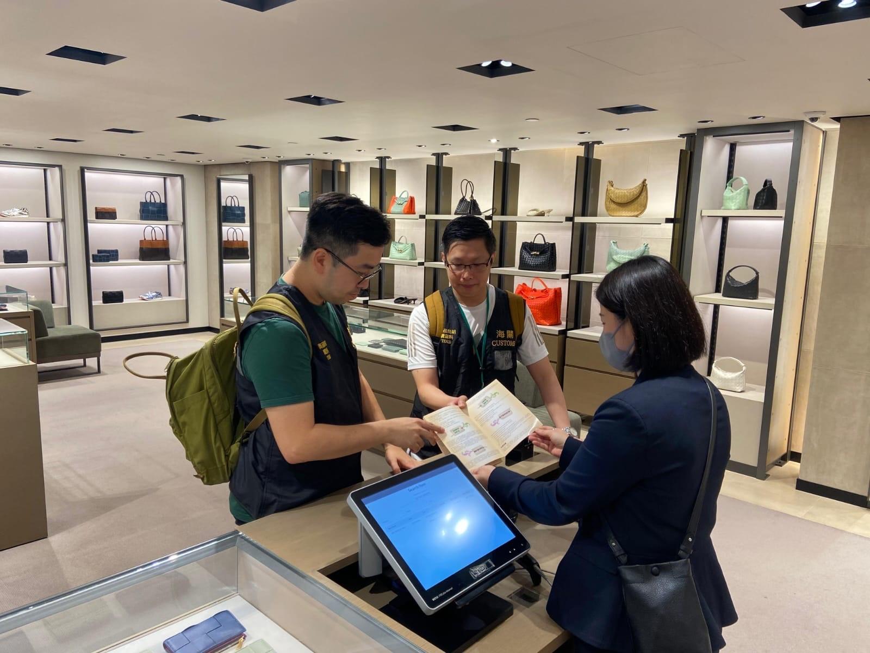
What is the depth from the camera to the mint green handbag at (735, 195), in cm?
463.3
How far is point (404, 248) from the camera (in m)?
7.172
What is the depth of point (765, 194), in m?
4.504
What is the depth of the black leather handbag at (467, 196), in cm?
636.3
